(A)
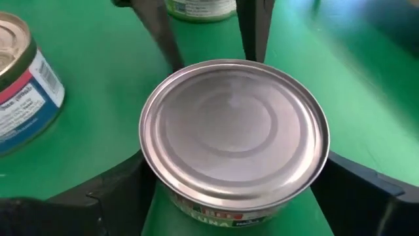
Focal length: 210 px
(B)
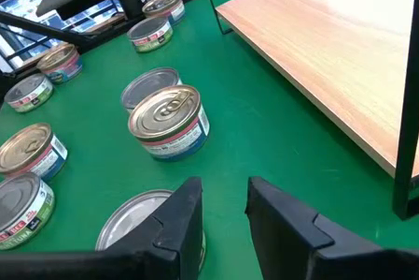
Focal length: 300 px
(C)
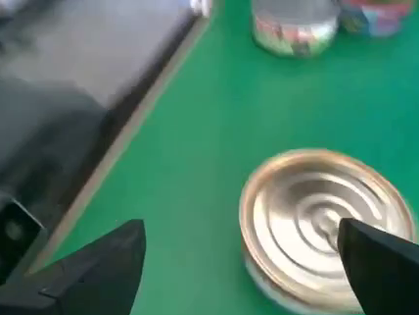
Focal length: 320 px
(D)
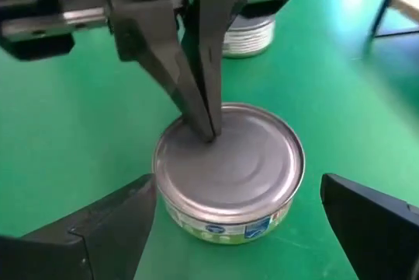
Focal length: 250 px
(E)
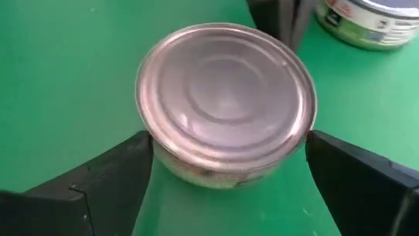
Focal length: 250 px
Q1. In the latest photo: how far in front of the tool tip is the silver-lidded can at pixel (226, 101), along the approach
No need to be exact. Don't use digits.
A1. One centimetre

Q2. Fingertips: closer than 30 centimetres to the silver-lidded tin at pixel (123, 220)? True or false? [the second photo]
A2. True

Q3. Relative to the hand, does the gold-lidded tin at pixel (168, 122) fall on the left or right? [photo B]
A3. Left

